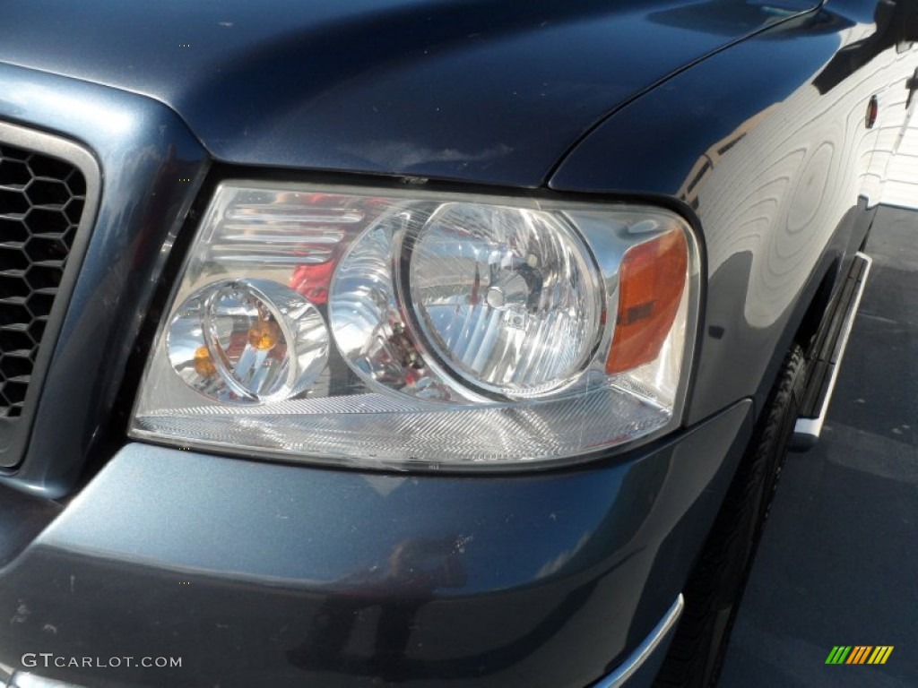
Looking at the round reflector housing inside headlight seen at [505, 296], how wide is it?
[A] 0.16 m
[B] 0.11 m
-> [A]
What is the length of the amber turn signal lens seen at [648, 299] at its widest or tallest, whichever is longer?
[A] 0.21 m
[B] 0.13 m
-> [B]
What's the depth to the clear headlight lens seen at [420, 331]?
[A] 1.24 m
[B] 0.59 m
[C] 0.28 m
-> [A]
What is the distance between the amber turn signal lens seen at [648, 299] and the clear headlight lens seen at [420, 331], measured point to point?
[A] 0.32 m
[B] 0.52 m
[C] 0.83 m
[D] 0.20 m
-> [D]
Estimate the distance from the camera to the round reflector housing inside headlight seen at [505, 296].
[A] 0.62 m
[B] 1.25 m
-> [B]
